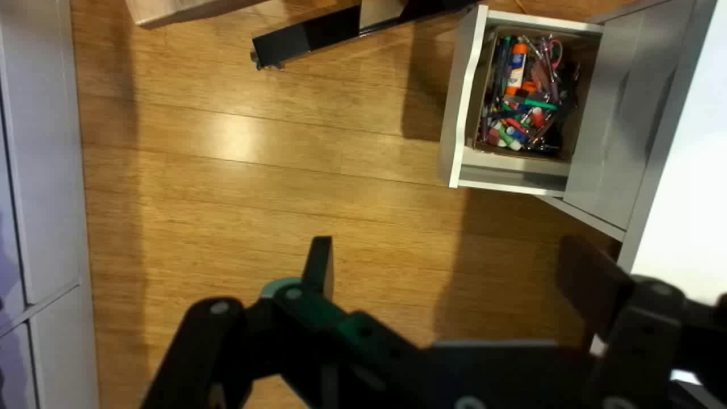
I want to know how far point (386, 347) is from the camera. Report lengths in cm. Reply in plain English. Close to 8.8 cm.
Straight-line distance, point (386, 347) to point (565, 199)? Report lengths in cm. Reply in plain English. 84.1 cm or so.
If I'm looking through this camera, how far away is point (502, 158)? Report lengths in cm. Reply in plain English. Somewhere near 87.3 cm.
If I'm looking through this camera, how far away is point (565, 199)? Report lengths in cm. Reply in plain English. Looks like 83.0 cm.
Give me the depth of point (70, 37). Report lengths in cm. Reply in plain English. 114.7 cm or so.
What is the depth value of point (342, 297)? Report lengths in cm. Reply in plain English. Its depth is about 138.8 cm.
